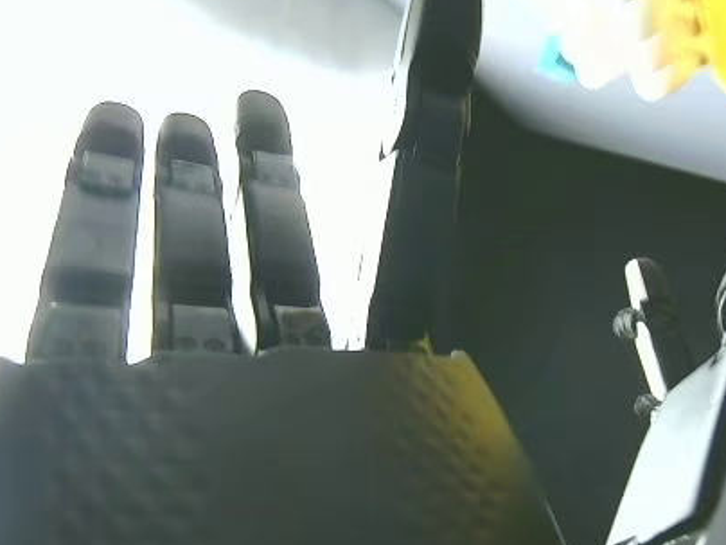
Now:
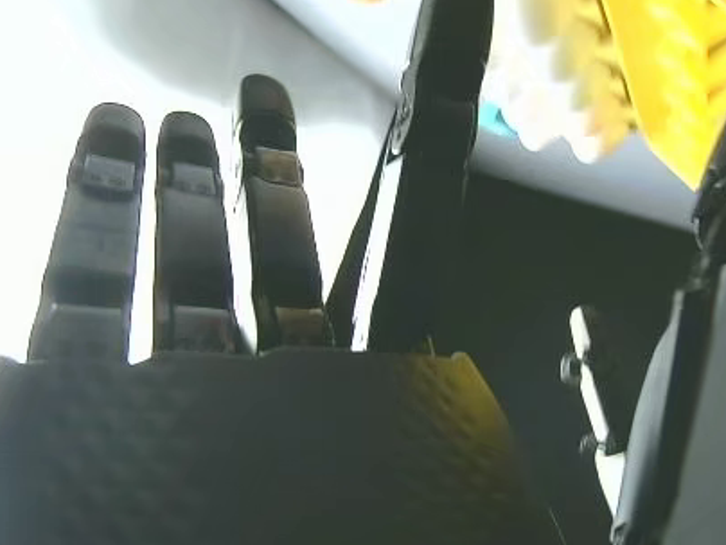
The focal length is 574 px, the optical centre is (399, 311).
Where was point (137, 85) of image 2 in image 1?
[191, 23]
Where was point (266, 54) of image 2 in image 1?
[318, 0]
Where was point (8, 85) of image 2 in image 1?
[66, 28]
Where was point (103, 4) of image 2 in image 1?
out of view
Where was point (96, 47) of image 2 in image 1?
out of view
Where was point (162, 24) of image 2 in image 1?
out of view
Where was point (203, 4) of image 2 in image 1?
out of view
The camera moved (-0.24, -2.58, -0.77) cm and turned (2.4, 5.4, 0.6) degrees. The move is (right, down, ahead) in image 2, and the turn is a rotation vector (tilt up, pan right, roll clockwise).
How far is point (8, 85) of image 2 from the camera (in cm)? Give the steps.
Match in image 1: (66, 28)
Lens distortion: too large to triangulate
Depth ≈ 40.5 cm
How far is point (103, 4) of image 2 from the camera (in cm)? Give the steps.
Match in image 1: out of view, so can't triangulate
Depth ≈ 43.1 cm
